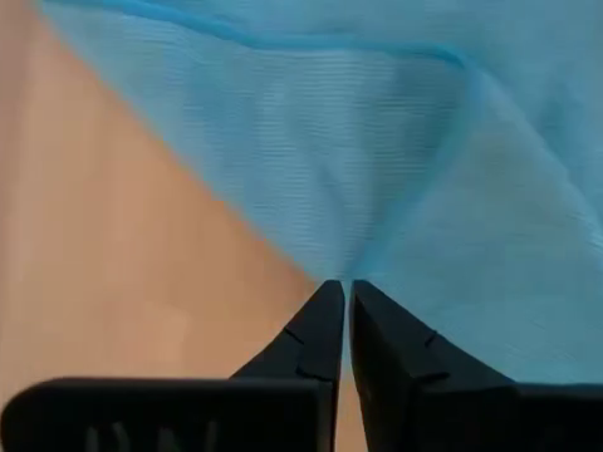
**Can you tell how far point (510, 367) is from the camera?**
around 15.7 centimetres

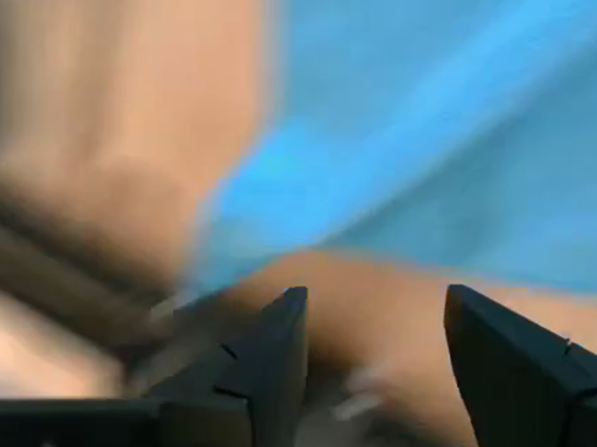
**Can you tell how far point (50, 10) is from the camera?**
around 22.1 centimetres

